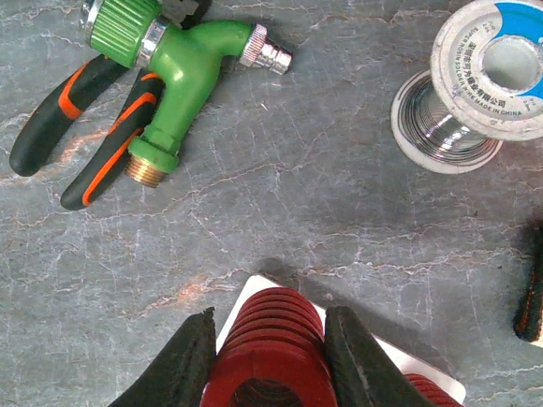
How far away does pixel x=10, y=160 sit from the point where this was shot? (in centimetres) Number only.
19.3

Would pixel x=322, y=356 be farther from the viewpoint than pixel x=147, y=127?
nope

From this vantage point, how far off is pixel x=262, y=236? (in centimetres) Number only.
20.5

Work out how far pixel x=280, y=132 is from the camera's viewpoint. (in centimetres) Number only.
21.4

